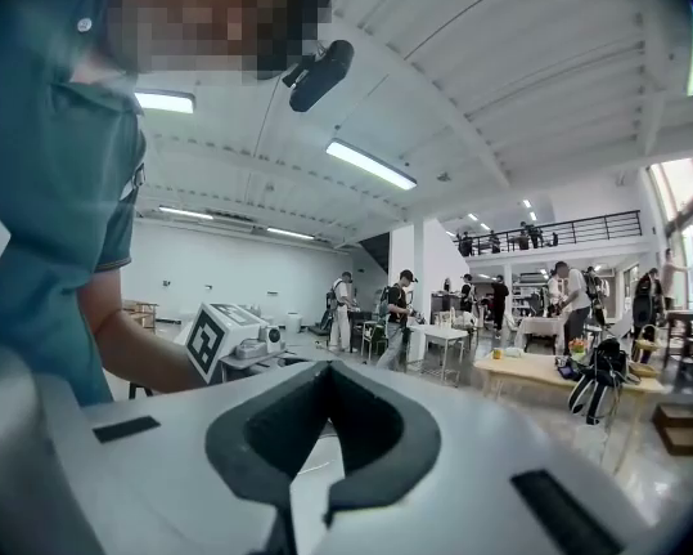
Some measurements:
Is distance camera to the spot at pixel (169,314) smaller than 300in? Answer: Yes.
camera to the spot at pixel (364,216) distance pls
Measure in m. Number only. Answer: 3.988
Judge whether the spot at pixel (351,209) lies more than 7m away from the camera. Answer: No.
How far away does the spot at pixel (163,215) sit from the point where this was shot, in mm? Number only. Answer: 3412
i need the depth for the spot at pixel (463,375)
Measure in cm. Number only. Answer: 250.6
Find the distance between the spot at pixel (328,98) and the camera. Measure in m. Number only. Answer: 1.260
